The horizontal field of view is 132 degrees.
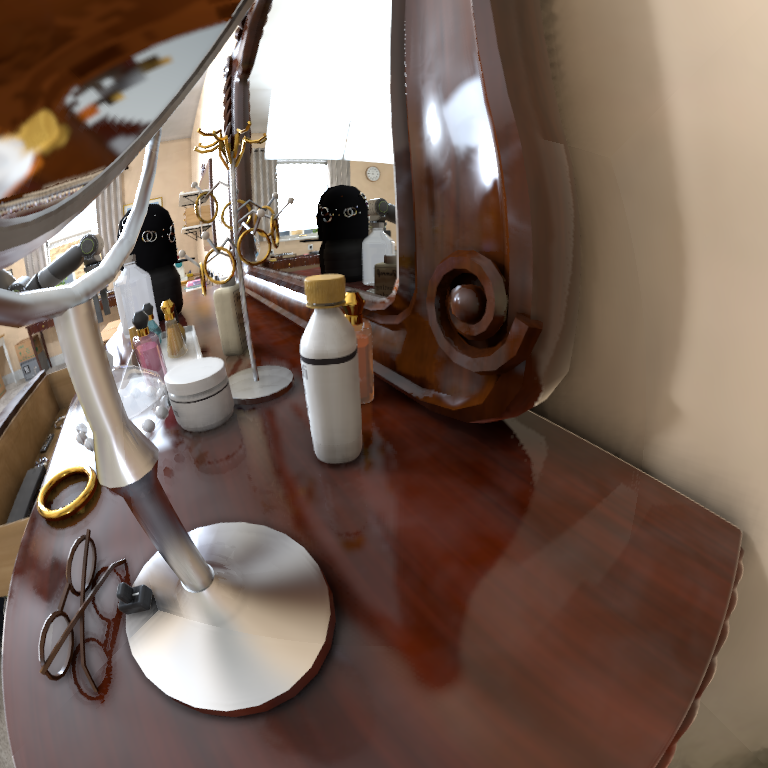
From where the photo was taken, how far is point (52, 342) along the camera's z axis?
311.3cm

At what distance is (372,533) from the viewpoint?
19.6 centimetres

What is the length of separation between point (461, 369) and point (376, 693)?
0.783ft

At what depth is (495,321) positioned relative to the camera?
8.42 inches

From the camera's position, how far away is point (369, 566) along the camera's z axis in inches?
6.84

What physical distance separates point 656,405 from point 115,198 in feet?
17.590

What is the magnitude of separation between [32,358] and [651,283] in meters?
5.678

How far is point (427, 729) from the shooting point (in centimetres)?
8.8

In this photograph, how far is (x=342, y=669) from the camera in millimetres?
116

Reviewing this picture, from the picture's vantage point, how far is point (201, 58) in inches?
3.14

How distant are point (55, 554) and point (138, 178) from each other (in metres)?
5.229

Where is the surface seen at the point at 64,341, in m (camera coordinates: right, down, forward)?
(-0.087, -0.012, 0.061)

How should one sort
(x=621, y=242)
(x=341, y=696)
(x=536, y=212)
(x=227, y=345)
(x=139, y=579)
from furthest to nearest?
(x=227, y=345) → (x=621, y=242) → (x=536, y=212) → (x=139, y=579) → (x=341, y=696)

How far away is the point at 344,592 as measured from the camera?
0.158 meters

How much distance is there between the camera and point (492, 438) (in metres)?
0.283

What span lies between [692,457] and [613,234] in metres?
0.200

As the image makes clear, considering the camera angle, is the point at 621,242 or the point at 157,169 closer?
the point at 621,242

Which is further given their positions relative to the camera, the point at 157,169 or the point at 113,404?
the point at 157,169

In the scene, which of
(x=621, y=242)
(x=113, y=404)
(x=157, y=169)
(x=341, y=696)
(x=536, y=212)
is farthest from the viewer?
(x=157, y=169)

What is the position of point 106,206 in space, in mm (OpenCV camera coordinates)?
(-3713, -2375, 2920)

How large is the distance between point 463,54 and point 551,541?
13.90 inches

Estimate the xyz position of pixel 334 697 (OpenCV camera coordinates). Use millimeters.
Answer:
(-22, 142, 103)

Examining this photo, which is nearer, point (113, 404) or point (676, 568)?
point (113, 404)
